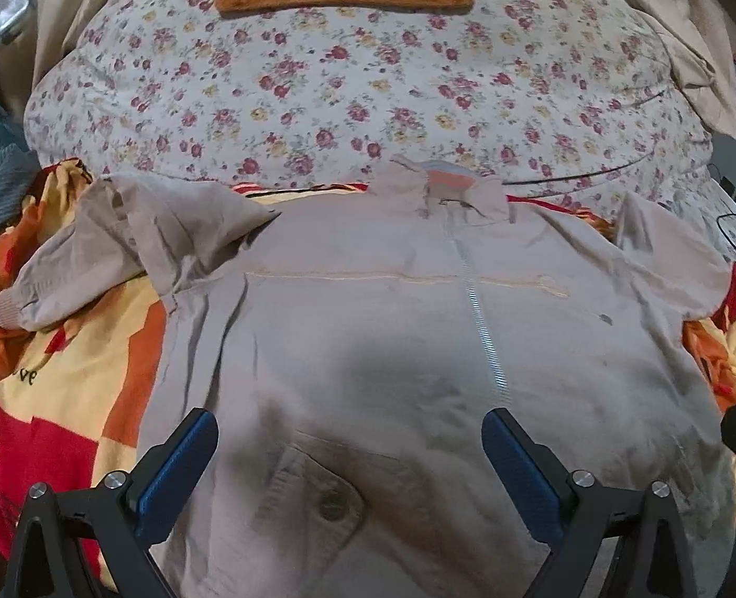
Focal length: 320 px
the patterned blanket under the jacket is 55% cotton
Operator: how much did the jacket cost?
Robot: can't tell from a photo
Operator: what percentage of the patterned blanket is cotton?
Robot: the patterned blanket is 55% cotton.
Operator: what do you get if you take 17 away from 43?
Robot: 43 minus 17 is 26.
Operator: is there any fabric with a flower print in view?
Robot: yes, there's a flower print on the pale fabric at the back.
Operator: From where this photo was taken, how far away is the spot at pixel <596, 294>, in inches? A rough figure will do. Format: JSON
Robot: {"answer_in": 10}
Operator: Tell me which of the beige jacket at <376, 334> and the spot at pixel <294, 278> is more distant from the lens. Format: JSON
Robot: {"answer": "spot at pixel <294, 278>"}
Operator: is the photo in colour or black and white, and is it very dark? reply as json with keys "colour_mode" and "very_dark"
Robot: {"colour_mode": "colour", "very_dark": false}
